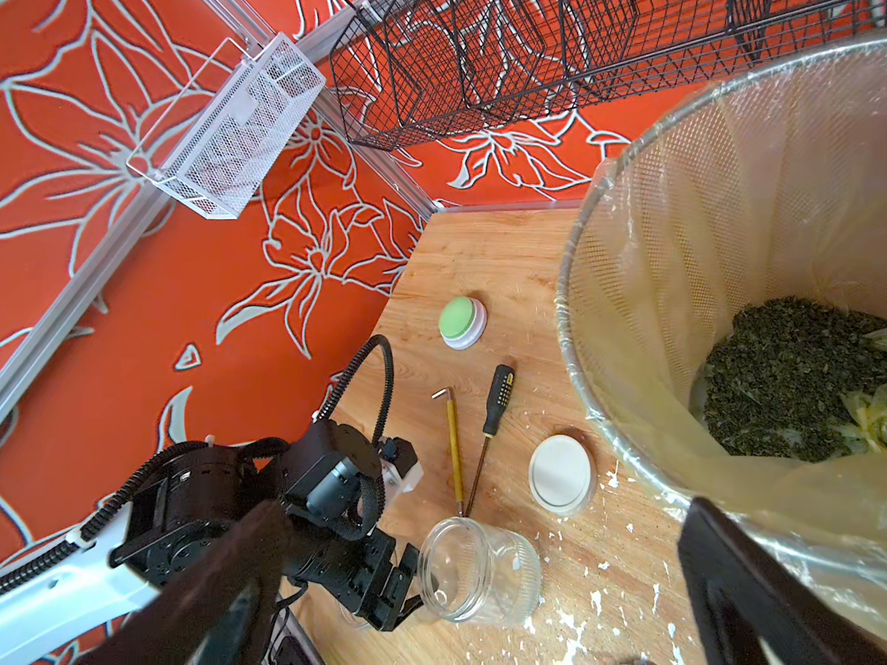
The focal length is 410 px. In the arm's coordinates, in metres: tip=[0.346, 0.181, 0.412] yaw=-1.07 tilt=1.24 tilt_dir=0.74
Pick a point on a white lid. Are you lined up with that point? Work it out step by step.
White lid: pixel (560, 461)
Where the gripper would land if lowered vertically: (755, 625)
Offset right in the picture ≈ -0.150 m
Offset up in the picture ≈ 0.146 m
Picture right, in the arm's axes = (cos(yaw), sin(yaw)) = (cos(-1.07), sin(-1.07)) = (0.480, -0.877)
Picture up, in the arm's axes = (-sin(yaw), cos(yaw)) = (0.877, 0.480)
Move = offset right × picture right + offset up × picture up = -0.150 × (0.480, -0.877) + 0.146 × (0.877, 0.480) = (0.056, 0.202) m
Goal = tip + move = (0.346, 0.181) + (0.056, 0.202) = (0.402, 0.383) m
Distance to move = √(0.056² + 0.202²) = 0.210 m
Lined up (within 0.02 m)? 0.210 ≥ 0.02, so no
